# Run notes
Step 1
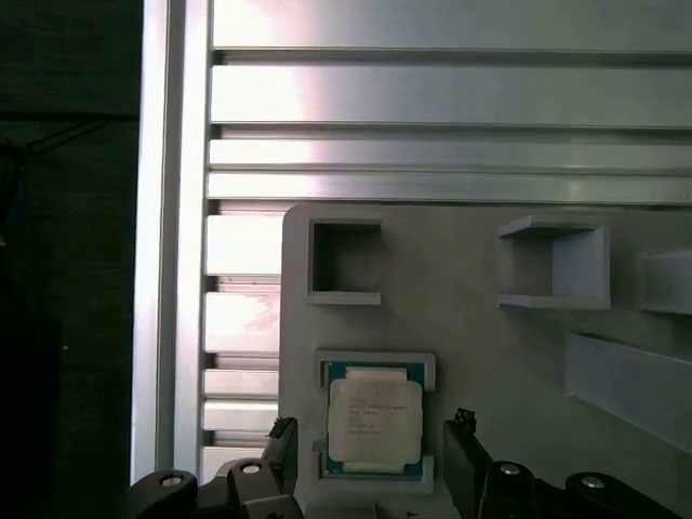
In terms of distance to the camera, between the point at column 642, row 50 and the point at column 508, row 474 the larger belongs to the point at column 642, row 50.
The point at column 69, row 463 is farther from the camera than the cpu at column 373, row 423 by 34.0 inches.
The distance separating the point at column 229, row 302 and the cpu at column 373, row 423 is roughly 3.7 inches.
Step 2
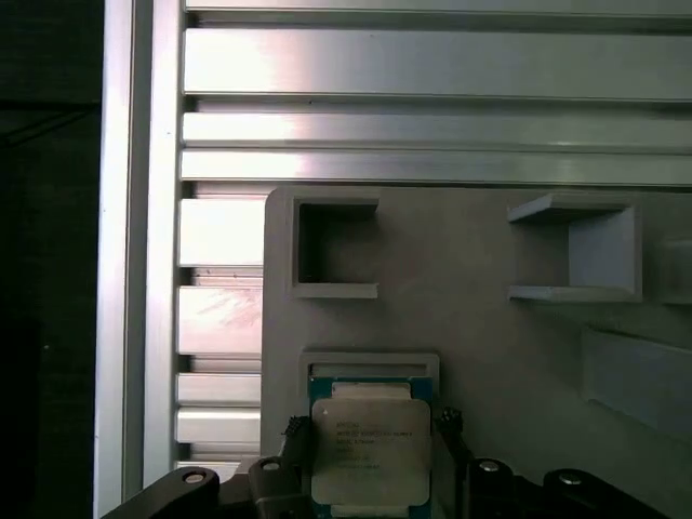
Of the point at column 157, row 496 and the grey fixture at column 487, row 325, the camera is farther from the grey fixture at column 487, row 325.
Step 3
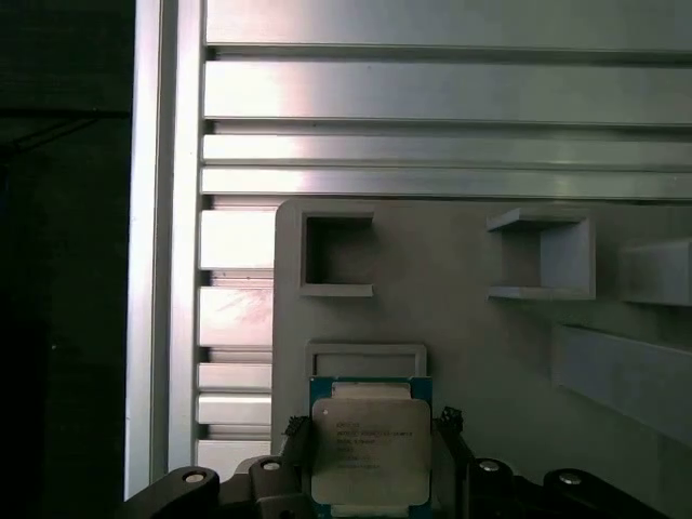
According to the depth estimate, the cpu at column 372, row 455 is 6.0 inches from the camera.
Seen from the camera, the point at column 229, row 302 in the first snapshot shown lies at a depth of 8.8 inches.
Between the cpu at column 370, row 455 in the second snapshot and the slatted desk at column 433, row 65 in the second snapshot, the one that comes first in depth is the cpu.
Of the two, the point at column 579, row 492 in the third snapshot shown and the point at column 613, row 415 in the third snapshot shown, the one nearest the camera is the point at column 579, row 492 in the third snapshot shown.
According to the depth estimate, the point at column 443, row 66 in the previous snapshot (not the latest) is 7.8 inches from the camera.
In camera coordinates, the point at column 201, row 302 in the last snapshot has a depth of 8.8 inches.
